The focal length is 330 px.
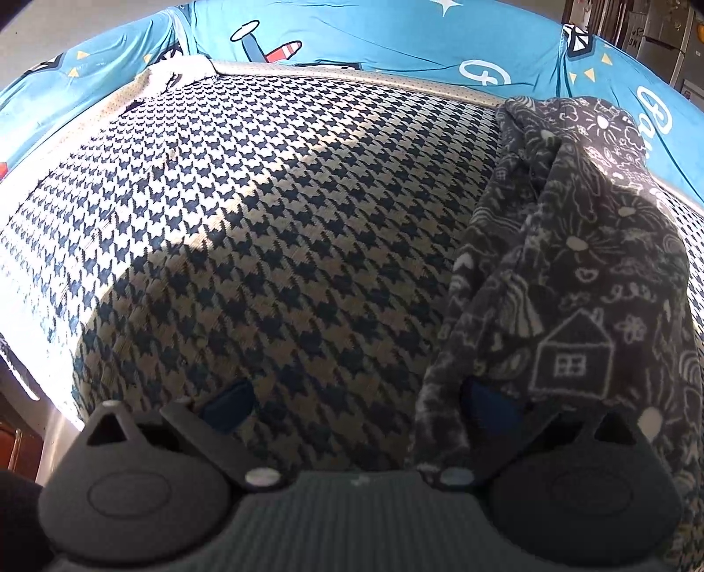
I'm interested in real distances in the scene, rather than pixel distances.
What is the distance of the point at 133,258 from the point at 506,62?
51.9 cm

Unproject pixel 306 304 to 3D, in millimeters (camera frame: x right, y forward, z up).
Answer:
(-31, 189, 0)

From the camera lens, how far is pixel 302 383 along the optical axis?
0.530 ft

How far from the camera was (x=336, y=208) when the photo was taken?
23.8cm

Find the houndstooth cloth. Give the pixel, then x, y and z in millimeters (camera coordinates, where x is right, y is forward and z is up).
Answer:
(264, 220), at (-70, 229, 61)

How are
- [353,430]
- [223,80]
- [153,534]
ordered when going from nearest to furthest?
1. [153,534]
2. [353,430]
3. [223,80]

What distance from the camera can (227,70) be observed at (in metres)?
0.431

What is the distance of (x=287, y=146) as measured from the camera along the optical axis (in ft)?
0.959

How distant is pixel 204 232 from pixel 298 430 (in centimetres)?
15.4

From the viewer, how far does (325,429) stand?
150 millimetres

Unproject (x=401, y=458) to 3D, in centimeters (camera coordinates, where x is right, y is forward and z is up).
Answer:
(2.0, 14.2, -7.3)

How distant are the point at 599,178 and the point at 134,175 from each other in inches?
17.54

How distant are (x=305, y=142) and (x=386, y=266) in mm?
177

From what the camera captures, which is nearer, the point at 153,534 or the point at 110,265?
the point at 153,534

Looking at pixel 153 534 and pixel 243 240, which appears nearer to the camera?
pixel 153 534

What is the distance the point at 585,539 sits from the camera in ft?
0.118

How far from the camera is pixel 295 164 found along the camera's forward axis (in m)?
0.274

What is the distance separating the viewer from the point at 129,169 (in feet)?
0.868
